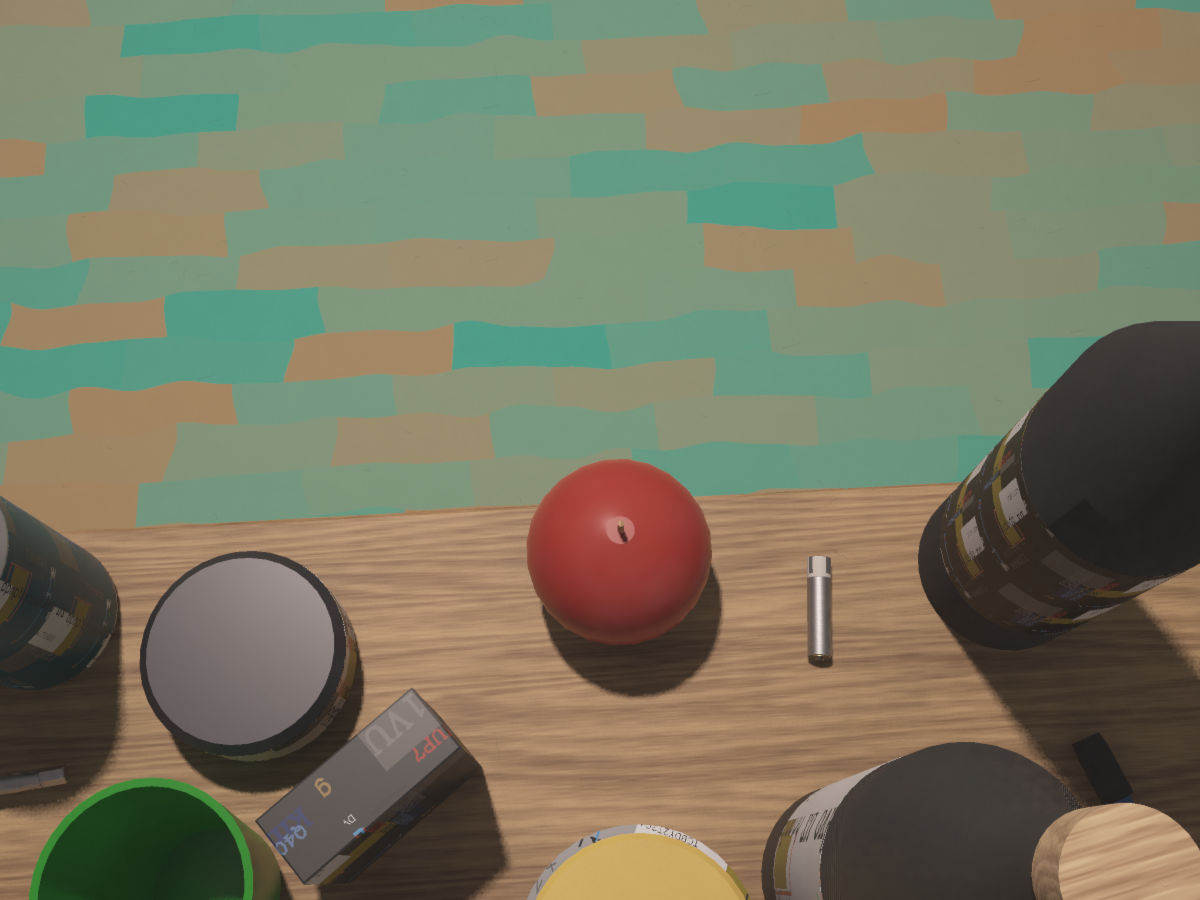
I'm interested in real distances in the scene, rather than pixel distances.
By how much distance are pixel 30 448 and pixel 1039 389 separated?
1.039 metres

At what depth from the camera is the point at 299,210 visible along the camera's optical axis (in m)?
1.429

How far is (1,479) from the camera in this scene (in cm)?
133.5

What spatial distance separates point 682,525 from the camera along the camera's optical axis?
1.732 ft

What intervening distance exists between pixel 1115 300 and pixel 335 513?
33.32 inches

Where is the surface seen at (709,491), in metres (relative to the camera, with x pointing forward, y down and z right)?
(1.334, 0.042, 0.111)

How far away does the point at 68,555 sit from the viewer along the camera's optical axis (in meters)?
0.532

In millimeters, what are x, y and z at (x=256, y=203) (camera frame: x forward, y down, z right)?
(1432, -268, -373)

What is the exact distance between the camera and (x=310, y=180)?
1.441 metres

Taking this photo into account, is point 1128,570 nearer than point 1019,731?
Yes

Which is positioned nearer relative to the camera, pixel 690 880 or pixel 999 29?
pixel 690 880

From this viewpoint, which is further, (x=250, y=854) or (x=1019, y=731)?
(x=1019, y=731)

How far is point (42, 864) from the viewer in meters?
0.459

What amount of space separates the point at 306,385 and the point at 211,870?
0.869m

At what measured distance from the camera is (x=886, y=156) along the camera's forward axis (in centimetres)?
145.2

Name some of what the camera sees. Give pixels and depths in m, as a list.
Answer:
- battery [819,608]: 0.573 m
- can [248,657]: 0.541 m

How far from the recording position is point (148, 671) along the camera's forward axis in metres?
0.539

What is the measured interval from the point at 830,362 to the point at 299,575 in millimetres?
915
